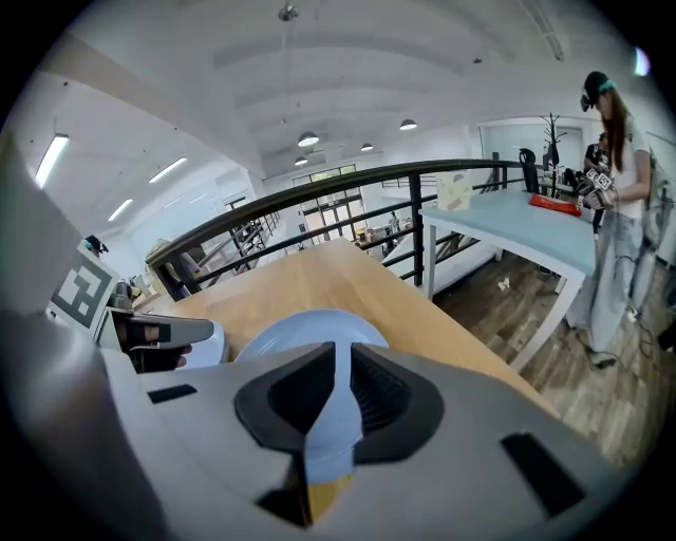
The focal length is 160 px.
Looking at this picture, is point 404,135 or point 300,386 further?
point 404,135

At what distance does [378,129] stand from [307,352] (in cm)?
745.0

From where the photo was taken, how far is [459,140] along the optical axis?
10.781ft

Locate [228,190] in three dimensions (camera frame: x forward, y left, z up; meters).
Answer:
(4.011, 3.564, 2.358)

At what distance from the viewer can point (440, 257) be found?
1.240 m

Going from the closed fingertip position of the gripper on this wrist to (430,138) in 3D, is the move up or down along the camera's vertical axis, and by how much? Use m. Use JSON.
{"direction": "up", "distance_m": 4.270}

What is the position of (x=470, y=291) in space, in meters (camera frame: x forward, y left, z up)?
(1.133, -1.085, -0.210)

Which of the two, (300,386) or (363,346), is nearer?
(300,386)

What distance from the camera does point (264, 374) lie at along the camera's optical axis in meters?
0.061

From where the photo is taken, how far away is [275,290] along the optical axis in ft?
1.435

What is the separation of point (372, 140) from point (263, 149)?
14.164 ft

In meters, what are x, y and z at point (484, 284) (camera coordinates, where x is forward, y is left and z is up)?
(1.134, -1.256, -0.163)

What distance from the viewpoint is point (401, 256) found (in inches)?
41.58

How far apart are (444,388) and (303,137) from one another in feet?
14.394

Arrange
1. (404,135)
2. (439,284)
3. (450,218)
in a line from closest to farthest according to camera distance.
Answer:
(450,218), (439,284), (404,135)

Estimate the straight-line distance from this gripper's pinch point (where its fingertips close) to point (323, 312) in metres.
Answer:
0.167

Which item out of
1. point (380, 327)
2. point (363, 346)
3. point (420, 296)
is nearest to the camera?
point (363, 346)

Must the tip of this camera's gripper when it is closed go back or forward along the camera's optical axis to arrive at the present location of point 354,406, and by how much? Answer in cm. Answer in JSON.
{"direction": "forward", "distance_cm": 4.7}

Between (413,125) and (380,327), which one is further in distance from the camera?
(413,125)

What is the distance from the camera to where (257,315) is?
13.90 inches

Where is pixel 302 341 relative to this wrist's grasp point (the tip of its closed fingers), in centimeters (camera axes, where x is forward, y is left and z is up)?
(14.7, 6.3, -7.7)

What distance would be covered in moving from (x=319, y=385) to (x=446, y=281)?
1.373m

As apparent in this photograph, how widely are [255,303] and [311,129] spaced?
6261 mm

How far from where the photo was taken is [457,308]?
3.453 ft

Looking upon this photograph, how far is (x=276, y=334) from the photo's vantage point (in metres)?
0.257

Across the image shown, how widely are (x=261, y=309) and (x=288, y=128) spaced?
5.942 meters

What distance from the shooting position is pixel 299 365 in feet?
0.238
